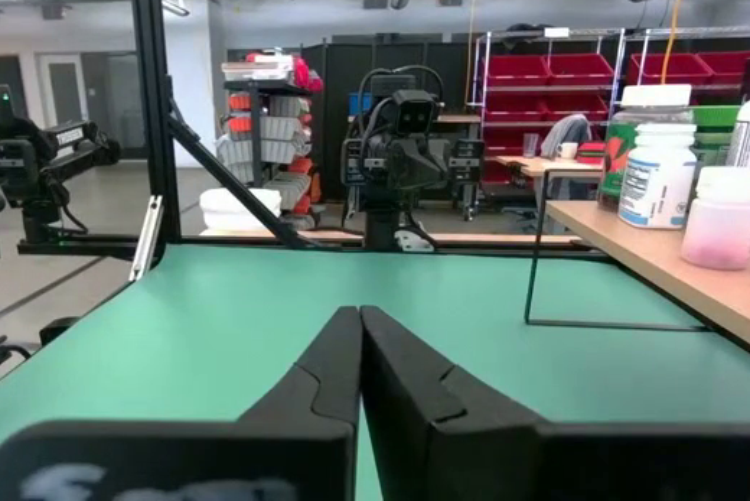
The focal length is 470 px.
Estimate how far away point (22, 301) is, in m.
2.623
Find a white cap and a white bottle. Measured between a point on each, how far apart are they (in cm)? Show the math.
White cap: pixel (669, 96), depth ~ 40.1 cm
White bottle: pixel (662, 159), depth ~ 36.4 cm
Gap in the image plane ~ 7.1 cm
Depth gap = 40.1 - 36.4 = 3.7 cm
Straight-line distance = sqrt(gap in the image plane**2 + depth gap**2) = sqrt(7.1**2 + 3.7**2) = 8.0 cm
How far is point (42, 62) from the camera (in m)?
4.824
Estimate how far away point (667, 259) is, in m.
0.310
